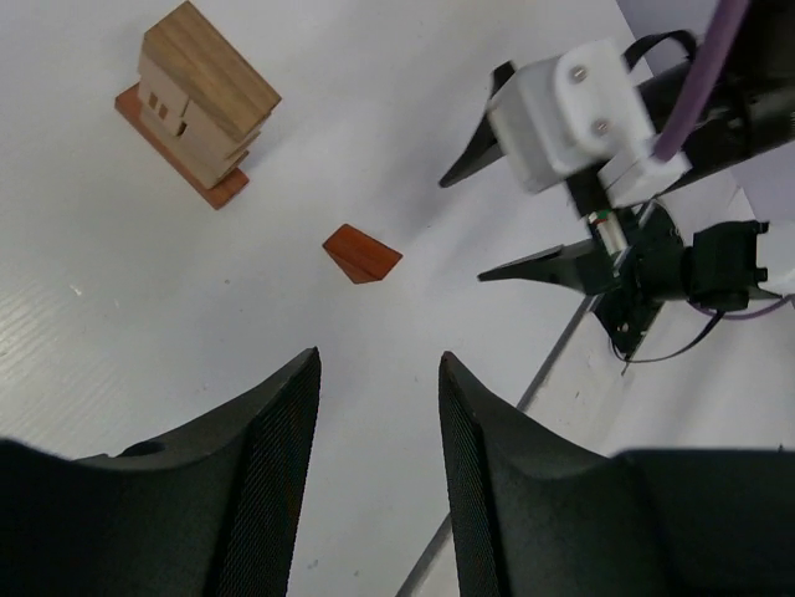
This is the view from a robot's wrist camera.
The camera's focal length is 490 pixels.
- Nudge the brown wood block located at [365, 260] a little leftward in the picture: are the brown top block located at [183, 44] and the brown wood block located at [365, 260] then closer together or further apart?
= closer together
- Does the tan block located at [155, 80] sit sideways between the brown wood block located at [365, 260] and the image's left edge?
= yes
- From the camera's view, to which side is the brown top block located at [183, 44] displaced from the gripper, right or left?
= left
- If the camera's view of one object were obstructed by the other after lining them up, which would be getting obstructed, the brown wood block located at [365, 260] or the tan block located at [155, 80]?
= the brown wood block
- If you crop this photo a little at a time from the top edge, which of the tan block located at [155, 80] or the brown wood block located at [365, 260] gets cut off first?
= the tan block
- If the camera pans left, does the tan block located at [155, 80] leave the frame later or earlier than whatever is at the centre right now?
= later
